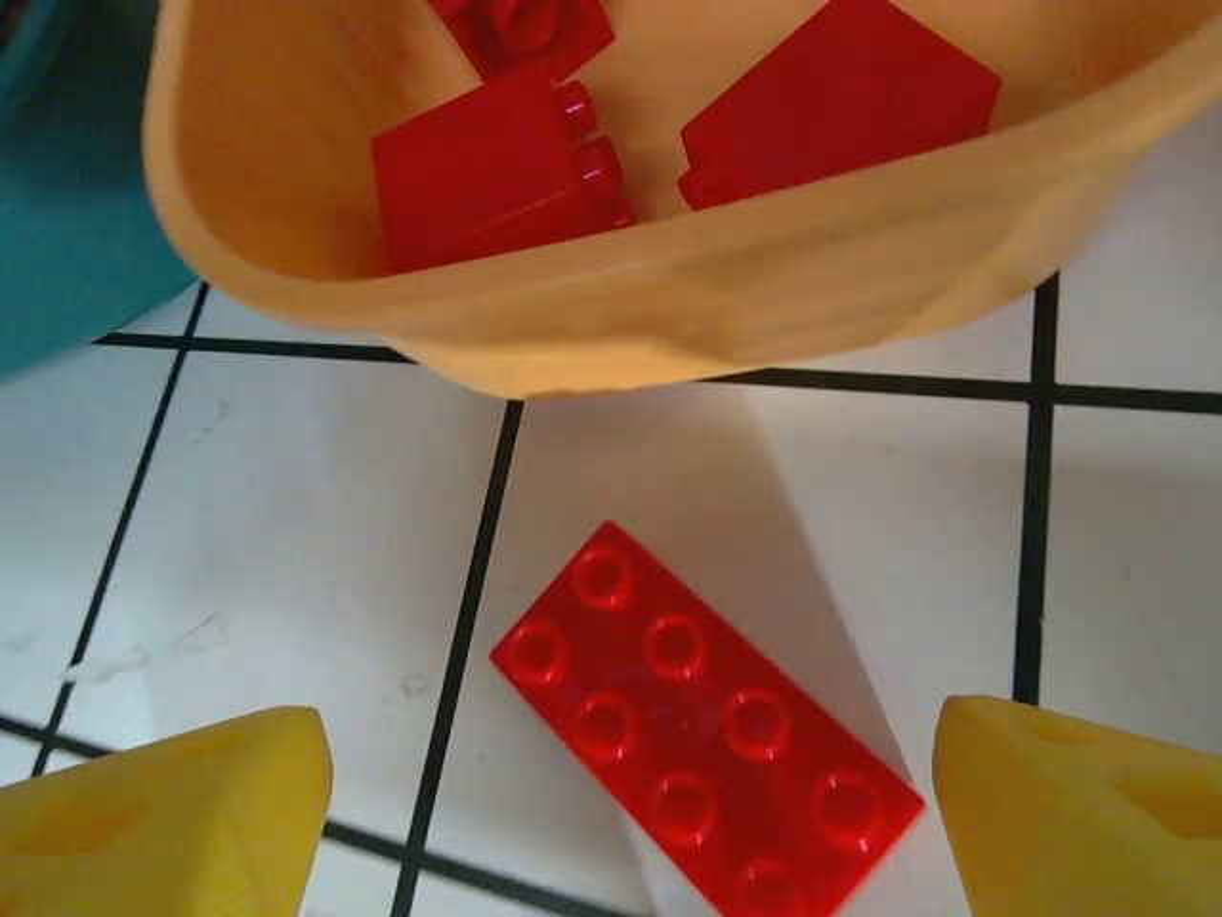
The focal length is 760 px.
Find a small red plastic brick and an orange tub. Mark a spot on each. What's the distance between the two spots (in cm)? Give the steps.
Small red plastic brick: pixel (774, 810), depth: about 10.5 cm
Orange tub: pixel (273, 94), depth: about 14.5 cm
Difference in the image plane: about 14.9 cm
Depth difference = 14.5 - 10.5 = 4.0 cm
Straight-line distance = sqrt(difference in the image plane^2 + depth difference^2) = sqrt(14.9^2 + 4.0^2) = 15.4 cm
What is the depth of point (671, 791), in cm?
10.9
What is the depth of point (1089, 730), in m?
0.079
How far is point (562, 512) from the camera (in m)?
0.151
